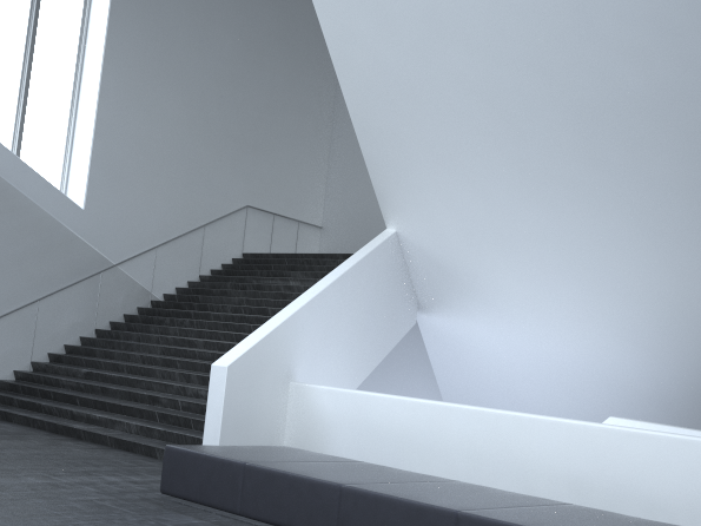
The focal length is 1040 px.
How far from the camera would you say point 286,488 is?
27.6 ft

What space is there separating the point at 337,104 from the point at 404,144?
11.9 metres

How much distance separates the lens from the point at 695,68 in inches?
416

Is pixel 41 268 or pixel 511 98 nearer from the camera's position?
pixel 511 98

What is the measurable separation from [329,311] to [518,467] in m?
4.75

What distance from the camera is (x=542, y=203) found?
14245 millimetres

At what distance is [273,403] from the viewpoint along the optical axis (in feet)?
45.2

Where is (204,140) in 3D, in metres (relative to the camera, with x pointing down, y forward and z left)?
(-2.65, 22.64, 3.17)

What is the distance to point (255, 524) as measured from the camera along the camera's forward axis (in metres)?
8.63

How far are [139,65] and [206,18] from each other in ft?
8.19

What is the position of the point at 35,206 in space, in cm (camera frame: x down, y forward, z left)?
(-99, 1855, 557)

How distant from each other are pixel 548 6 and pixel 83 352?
1114 cm

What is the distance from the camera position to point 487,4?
12.1m

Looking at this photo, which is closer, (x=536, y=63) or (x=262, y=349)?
(x=536, y=63)

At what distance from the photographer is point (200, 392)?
15048mm

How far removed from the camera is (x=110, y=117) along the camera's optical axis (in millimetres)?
20067

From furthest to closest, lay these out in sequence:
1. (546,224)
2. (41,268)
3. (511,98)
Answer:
(41,268), (546,224), (511,98)

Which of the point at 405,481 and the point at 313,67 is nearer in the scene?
the point at 405,481

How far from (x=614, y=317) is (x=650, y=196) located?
9.84 ft

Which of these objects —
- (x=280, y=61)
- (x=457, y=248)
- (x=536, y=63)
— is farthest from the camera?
(x=280, y=61)

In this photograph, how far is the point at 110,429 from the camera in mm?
14684

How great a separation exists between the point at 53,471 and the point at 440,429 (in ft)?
14.3

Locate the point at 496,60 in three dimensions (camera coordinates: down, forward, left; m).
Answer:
(-2.47, 12.72, -1.79)
